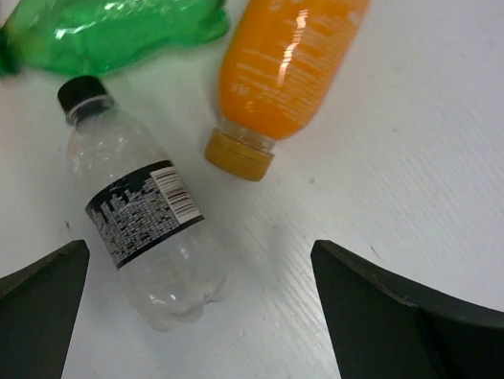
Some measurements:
Q1. One statement says the green plastic bottle @ (93, 17) is right of the image centre; another says it is left. Which should be accepted, the first or the second?
A1. the second

Q2. After rotating the image 180 degrees, would the yellow cap @ (241, 160) be shown lower than the orange bottle @ (308, 7)?
A2. no

Q3. To push the yellow cap @ (241, 160) toward the green plastic bottle @ (93, 17), should I put my hand on the right or left side of the yellow cap @ (241, 160), as seen from the camera?
A3. right

Q4. In a top-to-bottom list of what's in the photo, would the green plastic bottle @ (93, 17) be placed ahead of the yellow cap @ (241, 160)?
A4. yes

